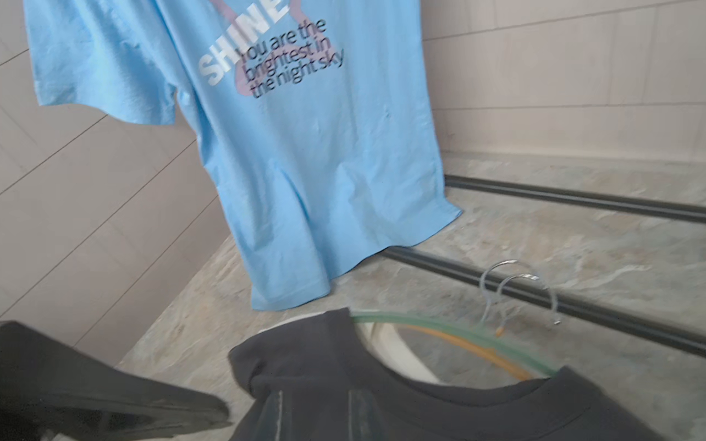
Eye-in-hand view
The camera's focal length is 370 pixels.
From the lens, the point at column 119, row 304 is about 67.5 centimeters away.
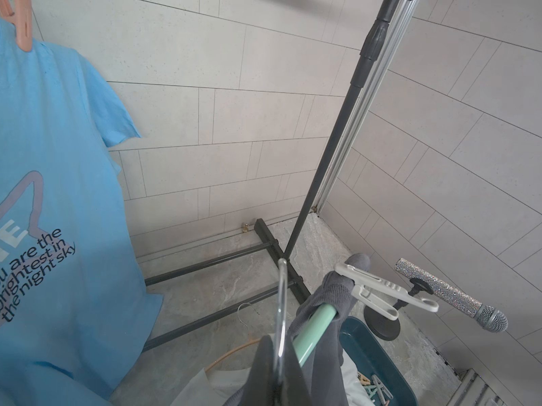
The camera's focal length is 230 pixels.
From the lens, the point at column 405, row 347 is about 64.9 centimeters away.
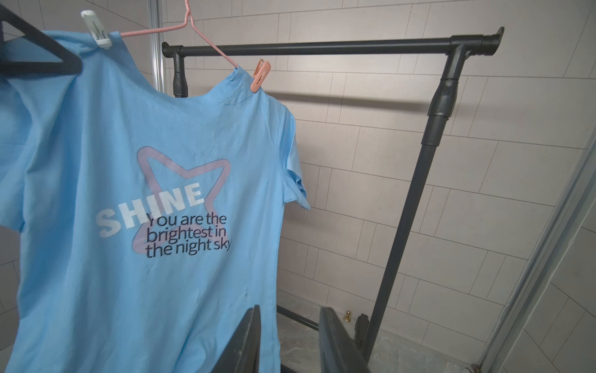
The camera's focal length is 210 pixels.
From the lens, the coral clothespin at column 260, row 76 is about 38.3 centimeters away.
